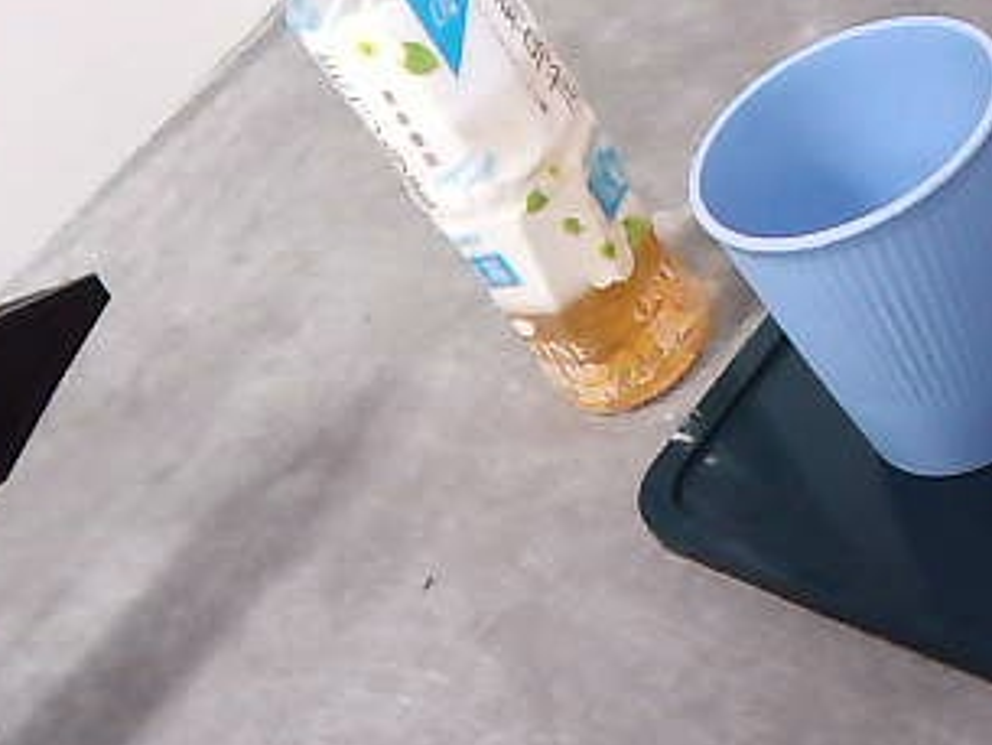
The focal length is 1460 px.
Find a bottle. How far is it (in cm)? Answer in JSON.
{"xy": [408, 11], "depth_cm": 39.4}
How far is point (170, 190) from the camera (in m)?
0.829
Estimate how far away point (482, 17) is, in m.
0.410
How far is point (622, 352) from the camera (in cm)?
49.6
